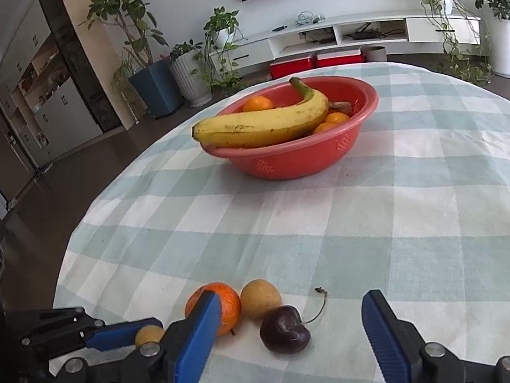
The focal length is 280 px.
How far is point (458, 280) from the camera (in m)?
0.157
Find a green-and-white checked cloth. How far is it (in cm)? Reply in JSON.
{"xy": [456, 206], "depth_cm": 19.6}
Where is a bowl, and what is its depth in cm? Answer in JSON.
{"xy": [302, 157], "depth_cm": 23.7}
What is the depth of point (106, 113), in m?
2.589
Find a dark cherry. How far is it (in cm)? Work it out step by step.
Location: (284, 333)
Endpoints: (263, 343), (302, 322)
Apparent size = √((302 − 263)² + (343 − 322)²) = 44 px
Physical size ≈ 2.5 cm
Distance from the camera = focal length × physical size ÷ apparent size = 280 × 2.5 ÷ 44 = 15.9 cm
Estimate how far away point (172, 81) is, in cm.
219.3
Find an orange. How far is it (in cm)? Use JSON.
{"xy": [257, 103], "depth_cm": 31.7}
